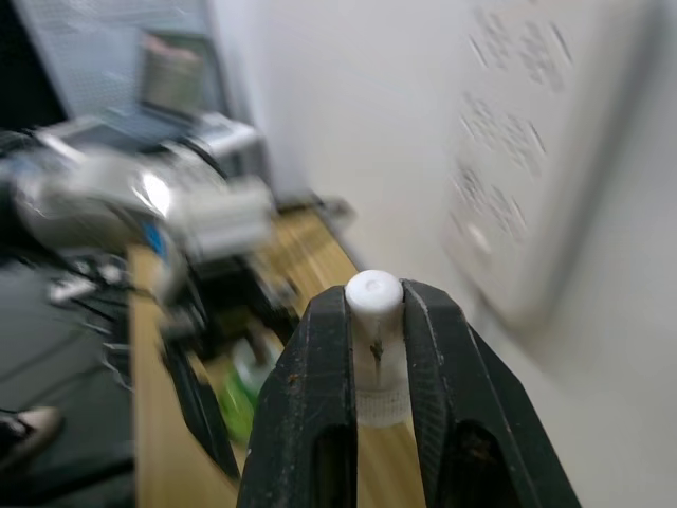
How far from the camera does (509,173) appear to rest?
229 mm

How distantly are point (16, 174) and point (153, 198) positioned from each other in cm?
11.0

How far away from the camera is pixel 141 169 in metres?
0.286

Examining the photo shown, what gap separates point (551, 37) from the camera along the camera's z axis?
0.593 feet

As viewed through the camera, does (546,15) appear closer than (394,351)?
No

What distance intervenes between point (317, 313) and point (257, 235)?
142 millimetres

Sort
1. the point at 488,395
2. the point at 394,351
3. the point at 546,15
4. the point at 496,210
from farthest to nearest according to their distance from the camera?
the point at 496,210
the point at 546,15
the point at 394,351
the point at 488,395

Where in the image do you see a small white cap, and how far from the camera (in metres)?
(376,302), 0.093 metres

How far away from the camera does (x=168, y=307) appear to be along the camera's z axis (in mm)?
238

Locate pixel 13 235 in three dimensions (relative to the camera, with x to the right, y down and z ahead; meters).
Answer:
(-0.238, -0.015, 0.295)

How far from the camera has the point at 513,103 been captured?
0.212 m

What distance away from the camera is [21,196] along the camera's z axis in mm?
280

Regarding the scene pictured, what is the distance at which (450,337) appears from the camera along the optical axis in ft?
0.237

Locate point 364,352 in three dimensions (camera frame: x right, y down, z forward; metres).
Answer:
(0.006, 0.024, 0.100)

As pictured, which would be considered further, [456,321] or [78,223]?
[78,223]

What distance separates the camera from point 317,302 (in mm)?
89

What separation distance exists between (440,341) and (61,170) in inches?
12.09

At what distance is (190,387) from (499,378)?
17.7cm
